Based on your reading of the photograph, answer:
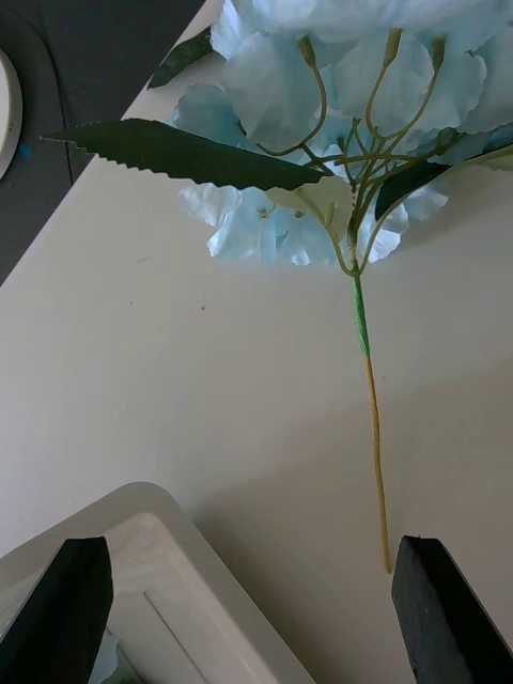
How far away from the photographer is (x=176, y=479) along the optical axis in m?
0.29

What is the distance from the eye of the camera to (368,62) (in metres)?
0.14

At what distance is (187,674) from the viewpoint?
281 mm

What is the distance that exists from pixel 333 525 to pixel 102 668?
0.19m

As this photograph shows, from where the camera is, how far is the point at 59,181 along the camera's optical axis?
128.6 cm

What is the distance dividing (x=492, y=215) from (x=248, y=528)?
23.7 centimetres

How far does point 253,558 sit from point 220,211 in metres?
0.22

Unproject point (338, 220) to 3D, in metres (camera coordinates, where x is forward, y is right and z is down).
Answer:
(0.172, 0.034, -0.050)

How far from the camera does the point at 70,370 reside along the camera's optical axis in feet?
1.07

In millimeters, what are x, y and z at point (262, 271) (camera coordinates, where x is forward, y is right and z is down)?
(269, 5, -45)

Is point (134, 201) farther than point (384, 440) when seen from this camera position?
Yes

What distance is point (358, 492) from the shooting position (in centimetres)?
25.0

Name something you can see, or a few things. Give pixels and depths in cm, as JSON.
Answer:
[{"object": "blue flower", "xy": [321, 107], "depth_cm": 15.4}]

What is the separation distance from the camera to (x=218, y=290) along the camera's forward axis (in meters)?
0.28

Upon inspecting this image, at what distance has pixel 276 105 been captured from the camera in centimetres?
15.1

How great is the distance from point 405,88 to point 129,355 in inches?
9.34

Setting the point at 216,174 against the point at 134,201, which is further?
the point at 134,201

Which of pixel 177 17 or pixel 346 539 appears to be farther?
pixel 177 17
